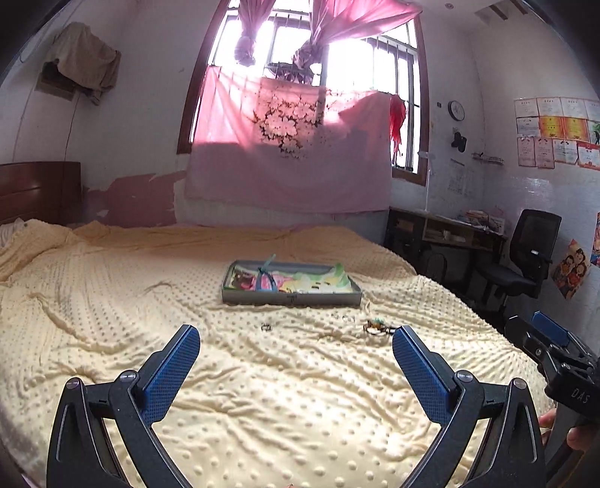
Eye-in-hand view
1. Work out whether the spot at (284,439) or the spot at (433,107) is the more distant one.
The spot at (433,107).
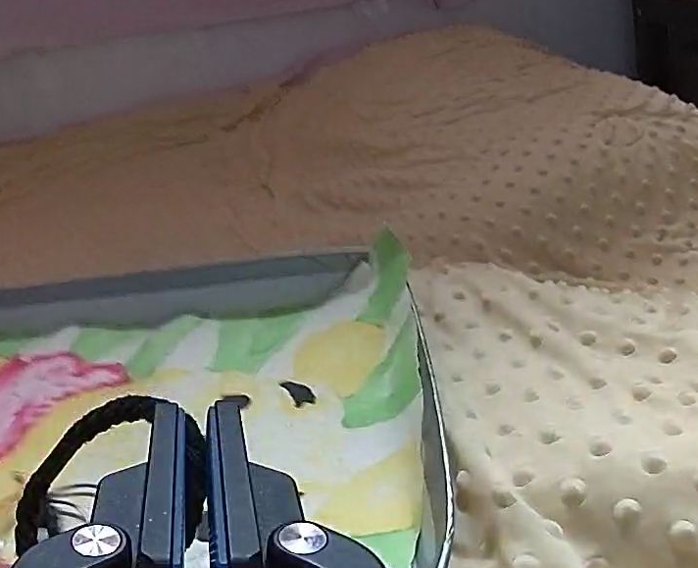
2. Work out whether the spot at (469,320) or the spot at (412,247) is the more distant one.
The spot at (412,247).
